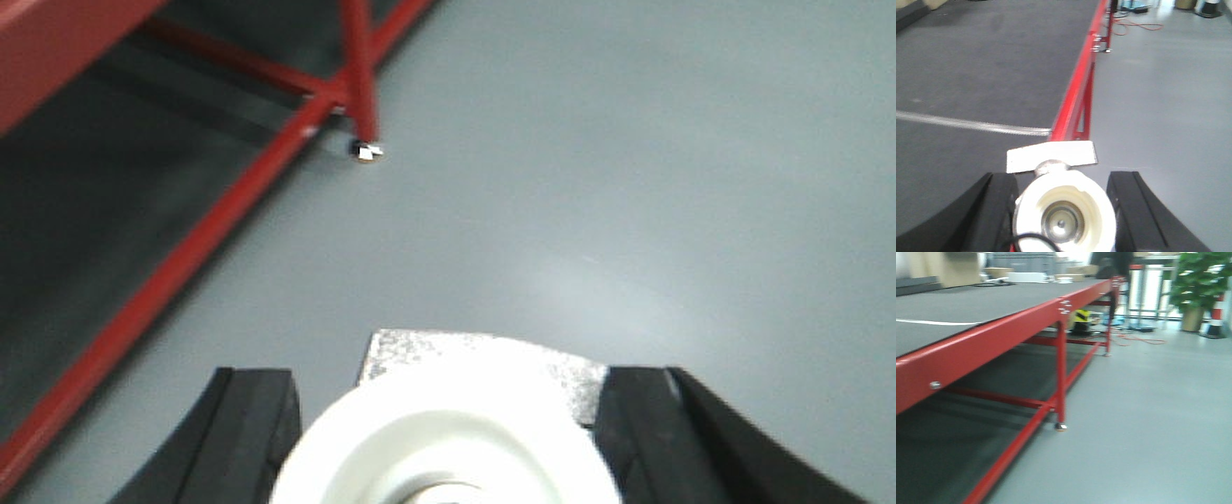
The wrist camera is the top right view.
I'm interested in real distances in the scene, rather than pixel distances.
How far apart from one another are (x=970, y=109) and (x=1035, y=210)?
65.8cm

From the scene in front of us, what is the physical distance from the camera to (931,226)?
77 millimetres

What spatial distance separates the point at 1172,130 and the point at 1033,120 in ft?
4.707

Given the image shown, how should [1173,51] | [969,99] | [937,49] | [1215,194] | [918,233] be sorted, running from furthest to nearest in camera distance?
1. [1173,51]
2. [1215,194]
3. [937,49]
4. [969,99]
5. [918,233]

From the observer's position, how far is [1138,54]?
272.3 centimetres

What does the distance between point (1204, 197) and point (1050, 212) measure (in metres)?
1.564

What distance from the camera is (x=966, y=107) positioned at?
72.4 cm

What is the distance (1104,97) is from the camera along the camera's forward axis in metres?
2.168

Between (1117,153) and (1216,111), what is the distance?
879 mm

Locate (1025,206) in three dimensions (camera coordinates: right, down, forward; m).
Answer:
(-0.013, 0.036, 0.103)

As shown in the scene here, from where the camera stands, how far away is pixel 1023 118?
675 millimetres

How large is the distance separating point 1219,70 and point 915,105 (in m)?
2.494

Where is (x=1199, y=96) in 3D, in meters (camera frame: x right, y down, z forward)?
(1.132, -0.137, 2.090)

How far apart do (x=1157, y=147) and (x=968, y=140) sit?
138.8 centimetres

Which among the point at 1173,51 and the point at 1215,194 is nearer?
the point at 1215,194

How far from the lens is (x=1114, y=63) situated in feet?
8.580

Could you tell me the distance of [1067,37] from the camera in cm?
93.5

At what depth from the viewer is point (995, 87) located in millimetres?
786

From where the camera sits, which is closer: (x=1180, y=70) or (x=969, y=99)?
(x=969, y=99)

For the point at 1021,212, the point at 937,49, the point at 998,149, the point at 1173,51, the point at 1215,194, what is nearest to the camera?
the point at 1021,212

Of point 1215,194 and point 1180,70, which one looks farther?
point 1180,70

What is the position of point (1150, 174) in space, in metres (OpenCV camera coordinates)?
(0.546, 0.353, 1.539)

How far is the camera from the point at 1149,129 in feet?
5.999
